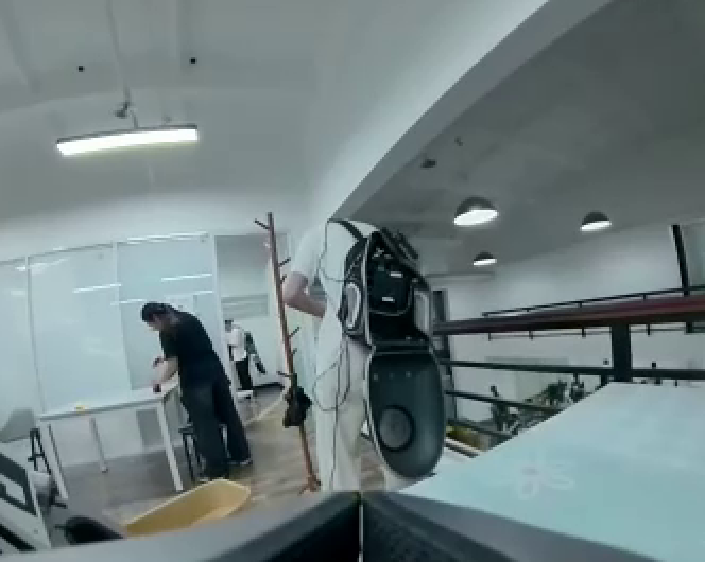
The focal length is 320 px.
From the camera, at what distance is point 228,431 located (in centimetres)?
235.5

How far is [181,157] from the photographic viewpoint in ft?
11.014

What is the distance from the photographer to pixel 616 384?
75.6 cm

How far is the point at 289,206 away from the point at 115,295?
2263 millimetres

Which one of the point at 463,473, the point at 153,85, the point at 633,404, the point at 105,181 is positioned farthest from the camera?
the point at 105,181

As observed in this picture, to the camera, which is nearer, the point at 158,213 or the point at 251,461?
the point at 251,461

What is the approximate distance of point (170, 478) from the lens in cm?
217.2

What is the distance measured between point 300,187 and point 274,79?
1.352 m

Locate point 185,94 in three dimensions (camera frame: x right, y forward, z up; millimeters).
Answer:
(-1580, 2769, 1835)

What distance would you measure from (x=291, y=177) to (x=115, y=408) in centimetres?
316.8

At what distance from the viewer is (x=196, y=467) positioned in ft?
7.562

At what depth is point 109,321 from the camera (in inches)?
118.10

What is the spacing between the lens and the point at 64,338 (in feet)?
9.106

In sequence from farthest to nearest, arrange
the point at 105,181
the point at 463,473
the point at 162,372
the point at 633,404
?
the point at 105,181 → the point at 162,372 → the point at 633,404 → the point at 463,473

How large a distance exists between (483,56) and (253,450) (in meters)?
3.352

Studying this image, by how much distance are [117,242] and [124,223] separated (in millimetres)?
226

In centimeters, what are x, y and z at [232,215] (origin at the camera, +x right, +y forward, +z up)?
(-140.6, 370.4, 79.8)

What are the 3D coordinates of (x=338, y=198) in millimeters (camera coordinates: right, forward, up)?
(-124, 2893, 746)

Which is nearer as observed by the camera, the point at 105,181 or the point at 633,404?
the point at 633,404

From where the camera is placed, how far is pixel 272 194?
389.7 cm

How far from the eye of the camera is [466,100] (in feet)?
5.064

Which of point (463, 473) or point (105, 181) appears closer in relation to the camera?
point (463, 473)

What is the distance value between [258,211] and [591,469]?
3.938 metres
